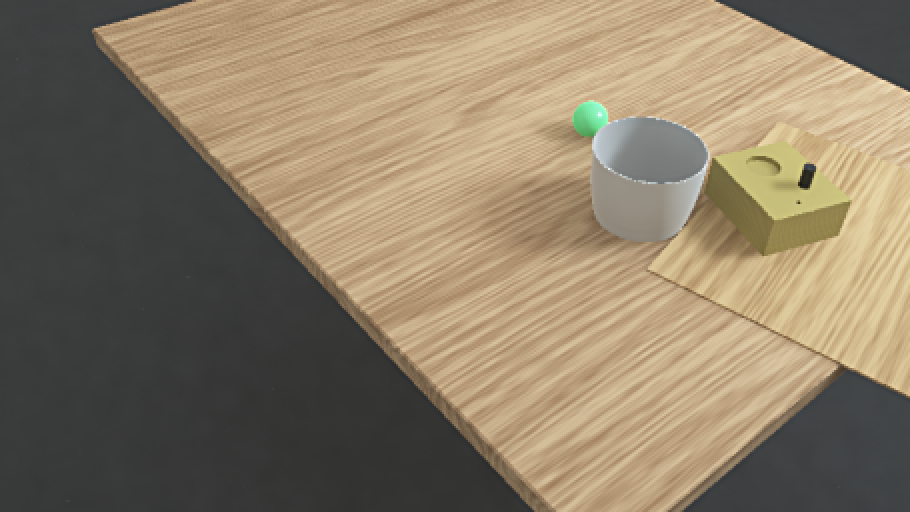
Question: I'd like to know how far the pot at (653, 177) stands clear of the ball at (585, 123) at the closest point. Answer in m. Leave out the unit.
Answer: 0.079

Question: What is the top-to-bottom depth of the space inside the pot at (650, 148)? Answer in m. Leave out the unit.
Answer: 0.078

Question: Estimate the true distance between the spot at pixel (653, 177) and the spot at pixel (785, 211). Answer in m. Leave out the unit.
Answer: 0.155

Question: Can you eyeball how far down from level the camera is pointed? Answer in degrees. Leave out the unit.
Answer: 43

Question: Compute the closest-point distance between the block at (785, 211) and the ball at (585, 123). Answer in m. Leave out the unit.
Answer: 0.143

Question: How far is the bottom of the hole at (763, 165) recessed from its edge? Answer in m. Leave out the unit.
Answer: 0.006

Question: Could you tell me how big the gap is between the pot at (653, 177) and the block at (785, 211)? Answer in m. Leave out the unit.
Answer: 0.028

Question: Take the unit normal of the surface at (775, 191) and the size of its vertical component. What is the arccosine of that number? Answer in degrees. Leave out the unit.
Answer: 0

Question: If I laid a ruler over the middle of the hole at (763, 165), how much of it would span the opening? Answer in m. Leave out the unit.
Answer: 0.037

